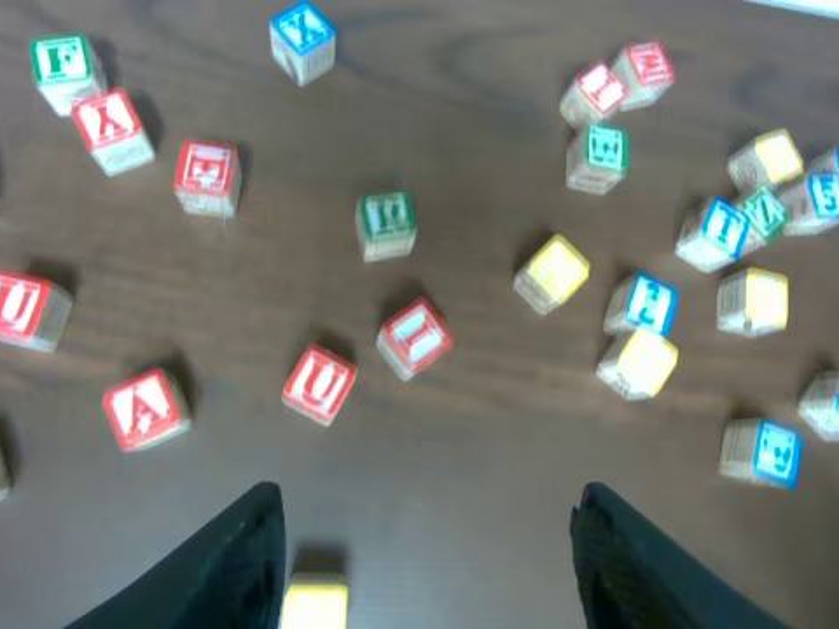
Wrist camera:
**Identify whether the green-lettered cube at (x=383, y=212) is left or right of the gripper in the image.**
left

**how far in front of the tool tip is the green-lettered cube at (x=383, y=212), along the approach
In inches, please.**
about 10.0 in

